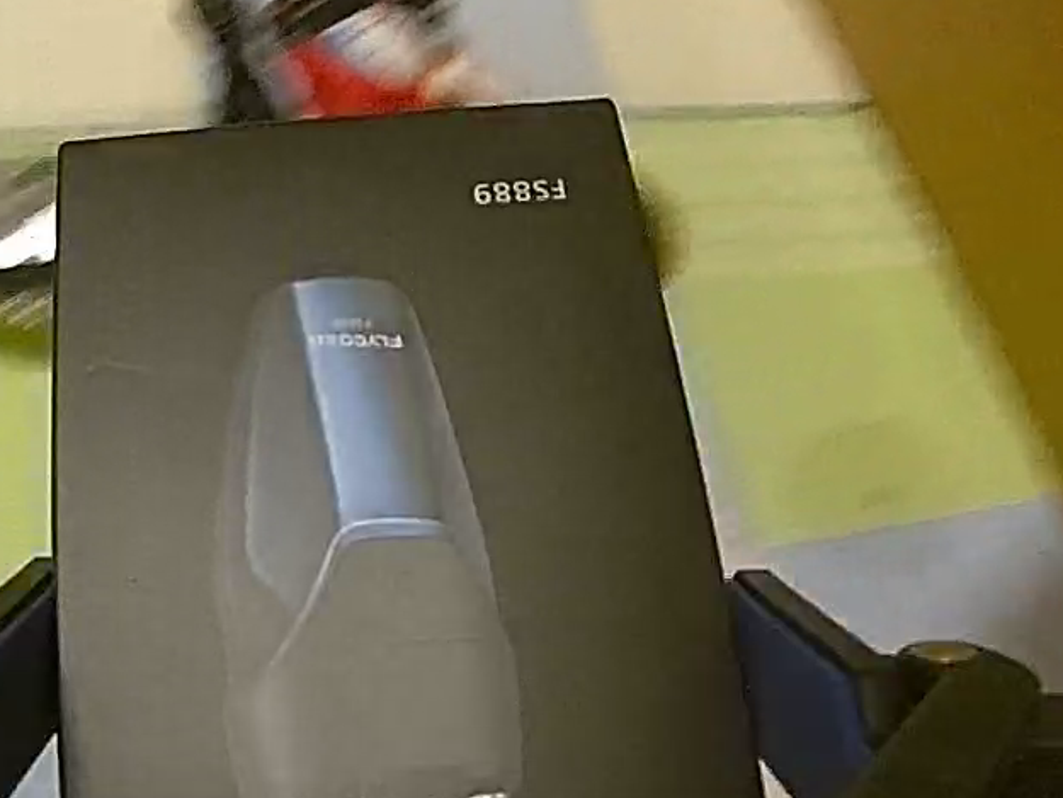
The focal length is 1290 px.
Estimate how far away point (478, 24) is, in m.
0.465
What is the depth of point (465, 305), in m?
0.153
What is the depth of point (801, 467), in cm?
35.7
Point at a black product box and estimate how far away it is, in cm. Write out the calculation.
Location: (397, 627)
Opposite edges: (54, 542), (709, 520)
Size in the image = √((709 - 54)² + (542 - 520)²) = 655 px
Real size ≈ 7.4 cm
Distance = focal length × real size / size in the image = 1290 × 7.4 / 655 = 14.6 cm
